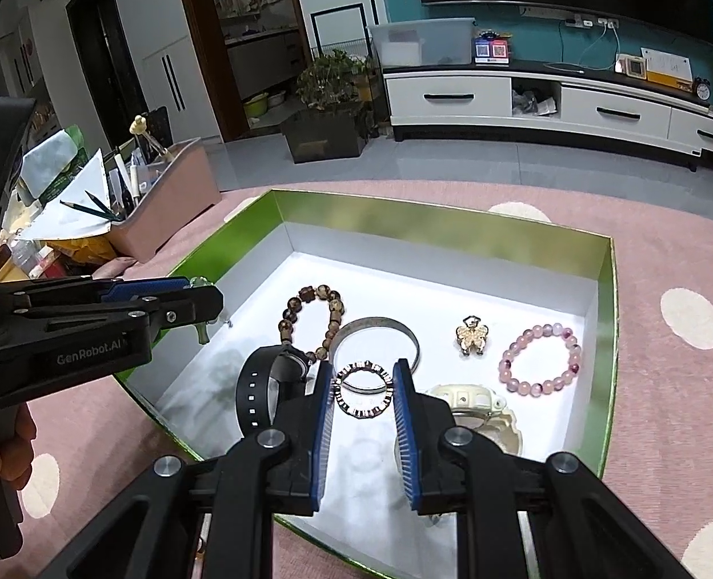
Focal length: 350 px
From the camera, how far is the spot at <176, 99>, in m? 2.269 meters.
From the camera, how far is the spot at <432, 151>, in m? 1.549 meters.
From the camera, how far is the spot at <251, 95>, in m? 2.733 meters.
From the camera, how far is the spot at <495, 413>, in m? 0.158 meters.
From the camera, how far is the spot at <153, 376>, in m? 0.232 meters.
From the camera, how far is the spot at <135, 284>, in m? 0.167 meters.
